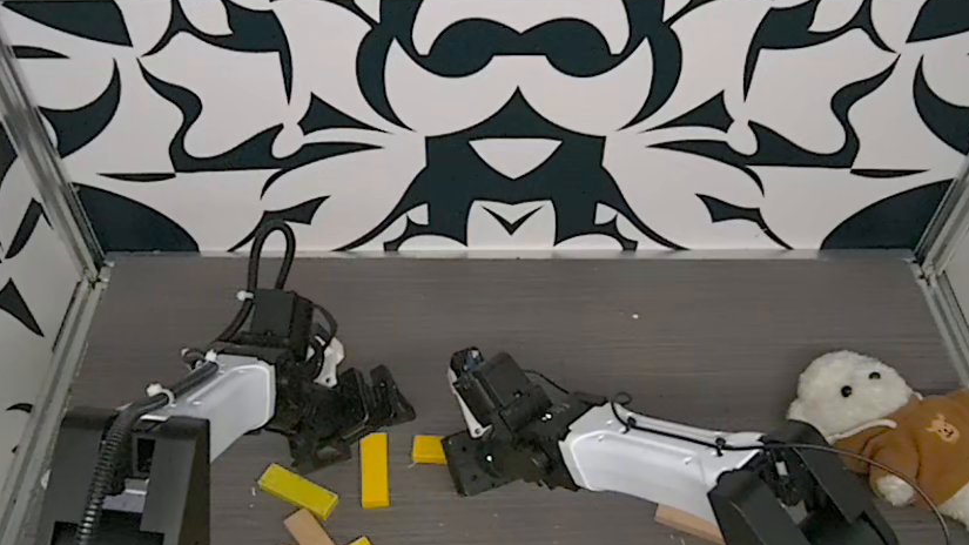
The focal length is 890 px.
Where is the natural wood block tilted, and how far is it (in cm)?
(311, 536), 95.8 cm
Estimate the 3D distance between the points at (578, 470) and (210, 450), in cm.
29.3
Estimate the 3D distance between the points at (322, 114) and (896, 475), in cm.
77.8
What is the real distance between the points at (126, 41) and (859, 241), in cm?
99.9
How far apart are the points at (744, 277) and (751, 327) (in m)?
0.071
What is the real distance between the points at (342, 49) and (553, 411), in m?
0.526
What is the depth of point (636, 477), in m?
0.681
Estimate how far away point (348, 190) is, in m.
1.191
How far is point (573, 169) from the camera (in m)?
1.172
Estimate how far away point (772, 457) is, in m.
0.618
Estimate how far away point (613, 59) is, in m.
1.048
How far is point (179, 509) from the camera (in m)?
0.550
